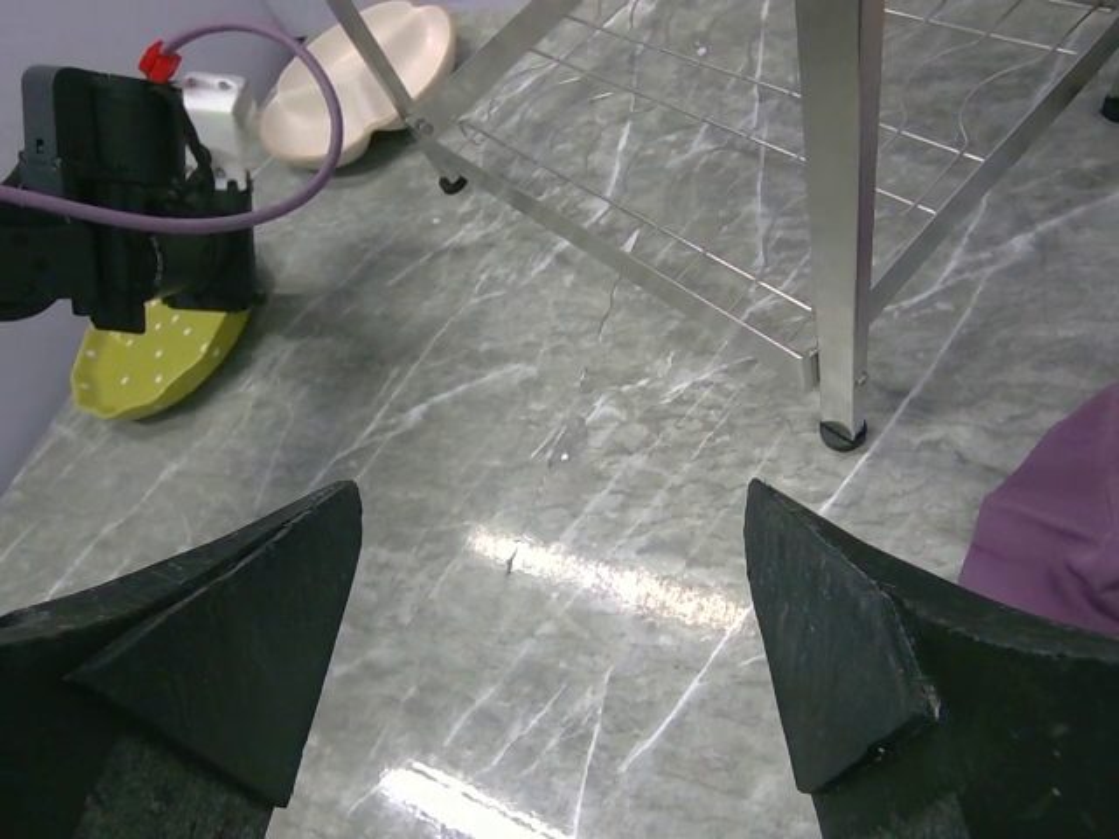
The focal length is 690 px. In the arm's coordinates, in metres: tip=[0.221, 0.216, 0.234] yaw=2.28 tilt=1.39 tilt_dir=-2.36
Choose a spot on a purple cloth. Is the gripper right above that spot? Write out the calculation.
Purple cloth: pixel (1042, 558)
Where the gripper would land: (736, 665)
Error right in the picture ≈ 0.140 m
Error up in the picture ≈ 0.035 m
Picture right, in the arm's axes = (cos(yaw), sin(yaw)) = (cos(2.28), sin(2.28)) = (-0.651, 0.759)
Picture up, in the arm's axes = (-sin(yaw), cos(yaw)) = (-0.759, -0.651)
Move = error right · picture right + error up · picture up = 0.140 · (-0.651, 0.759) + 0.035 · (-0.759, -0.651) = (-0.118, 0.083) m
New position = tip + move = (0.221, 0.216) + (-0.118, 0.083) = (0.103, 0.299) m
Length of the move = √((-0.118)² + 0.083²) = 0.144 m
Lined up (within 0.02 m)? 0.144 ≥ 0.02, so no
